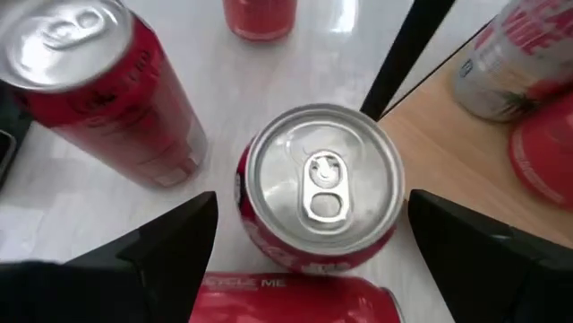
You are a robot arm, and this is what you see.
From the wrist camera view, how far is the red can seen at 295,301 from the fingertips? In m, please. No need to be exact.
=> about 0.06 m
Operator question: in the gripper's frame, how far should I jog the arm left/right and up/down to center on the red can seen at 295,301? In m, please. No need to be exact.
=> 0.01 m left, then 0.06 m down
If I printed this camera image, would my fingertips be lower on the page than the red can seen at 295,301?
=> no
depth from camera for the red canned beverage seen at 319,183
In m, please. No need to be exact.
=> about 0.10 m
